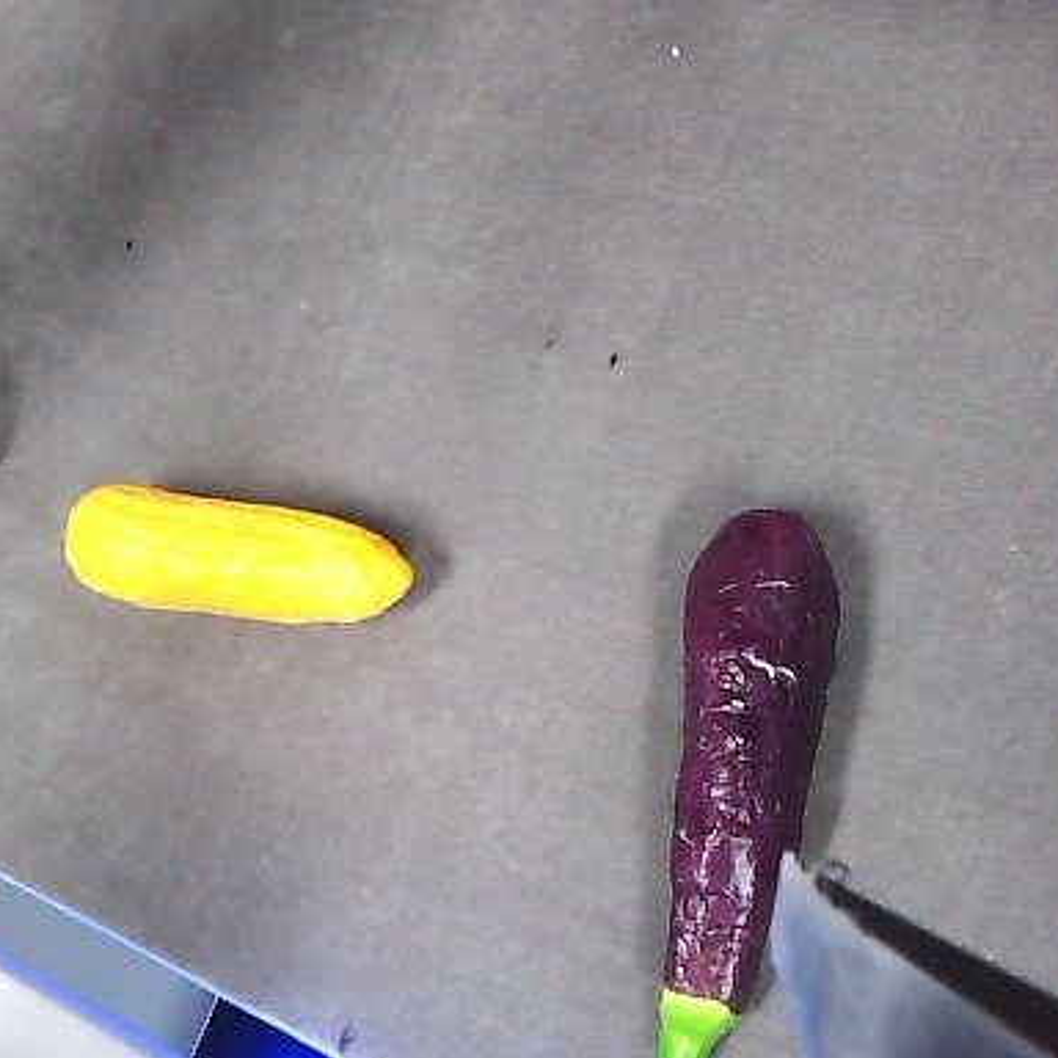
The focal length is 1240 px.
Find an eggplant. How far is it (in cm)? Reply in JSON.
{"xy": [748, 745], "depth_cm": 35.1}
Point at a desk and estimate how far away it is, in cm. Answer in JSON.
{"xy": [428, 279], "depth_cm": 46.1}
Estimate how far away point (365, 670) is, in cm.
44.1
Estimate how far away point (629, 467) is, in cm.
41.9
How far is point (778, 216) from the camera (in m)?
0.417
